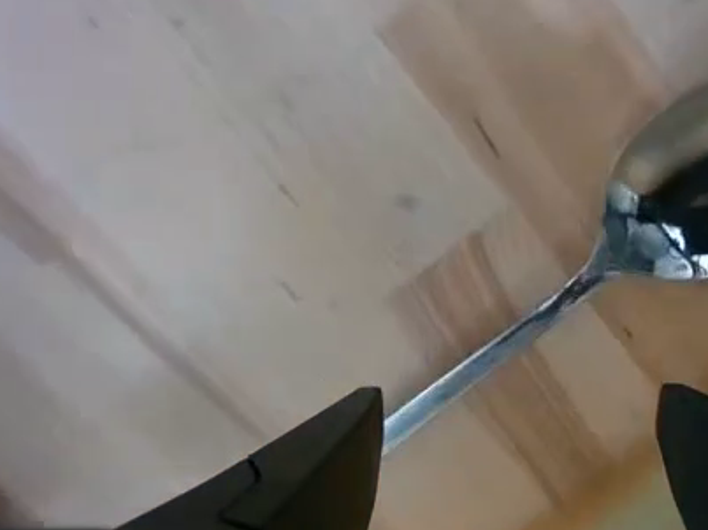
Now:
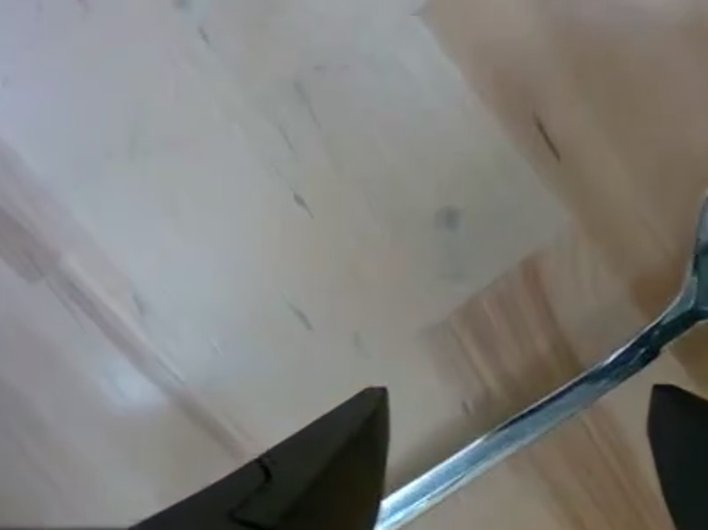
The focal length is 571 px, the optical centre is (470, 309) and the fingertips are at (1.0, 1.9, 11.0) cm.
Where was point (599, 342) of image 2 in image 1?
[532, 296]
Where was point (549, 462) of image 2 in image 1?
[496, 396]
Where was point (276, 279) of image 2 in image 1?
[263, 257]
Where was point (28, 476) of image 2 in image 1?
[38, 442]
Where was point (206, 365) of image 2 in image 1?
[200, 333]
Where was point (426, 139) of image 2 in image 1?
[387, 139]
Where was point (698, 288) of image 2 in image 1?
[607, 253]
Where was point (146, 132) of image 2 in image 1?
[147, 134]
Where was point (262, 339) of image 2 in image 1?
[251, 308]
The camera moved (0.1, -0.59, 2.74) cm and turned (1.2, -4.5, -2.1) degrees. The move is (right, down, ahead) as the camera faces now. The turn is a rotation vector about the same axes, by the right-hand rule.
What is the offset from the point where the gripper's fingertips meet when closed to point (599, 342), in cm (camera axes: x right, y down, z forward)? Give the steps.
Same point in image 1: (532, 296)
Lens distortion: small
Corrected for the turn = (532, 296) rotated by (-1.2, 4.5, 2.1) degrees = (578, 311)
Shift in y = 311 − 342 = -31 px
Pixels from centre = 311 − 309 = 2 px
Depth = (focal length × move down − pixels from centre × move ahead) ÷ shift = (571 × (-0.59) − 2 × 2.74) ÷ (-31) = (-336.89 − 5.48) ÷ (-31) = -342.37 ÷ (-31) = 11.0 cm
Right of the camera = (x − centre x) × depth ÷ focal length = (599 − 470) × 11.0 ÷ 571 = 2.5 cm
Down from the camera = (y − centre y) × depth ÷ focal length = (342 − 309) × 11.0 ÷ 571 = 0.6 cm
From the fingertips = (right, down, depth) − fingertips = (2.5, 0.6, 11.0) − (1.0, 1.9, 11.0) = (1.5, -1.3, 0.0) cm
Would the fingertips close on that exact spot? maybe
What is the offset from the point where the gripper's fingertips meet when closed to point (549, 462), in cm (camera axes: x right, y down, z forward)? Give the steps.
Same point in image 1: (496, 396)
Lens distortion: small
Corrected for the turn = (496, 396) rotated by (-1.2, 4.5, 2.1) degrees = (538, 411)
Shift in y = 411 − 462 = -51 px
Pixels from centre = 411 − 309 = 102 px
Depth = (focal length × move down − pixels from centre × move ahead) ÷ shift = (571 × (-0.59) − 102 × 2.74) ÷ (-51) = (-336.89 − 279.48) ÷ (-51) = -616.37 ÷ (-51) = 12.1 cm
Right of the camera = (x − centre x) × depth ÷ focal length = (549 − 470) × 12.1 ÷ 571 = 1.7 cm
Down from the camera = (y − centre y) × depth ÷ focal length = (462 − 309) × 12.1 ÷ 571 = 3.2 cm
From the fingertips = (right, down, depth) − fingertips = (1.7, 3.2, 12.1) − (1.0, 1.9, 11.0) = (0.7, 1.3, 1.1) cm
Would the fingertips close on that exact spot? maybe
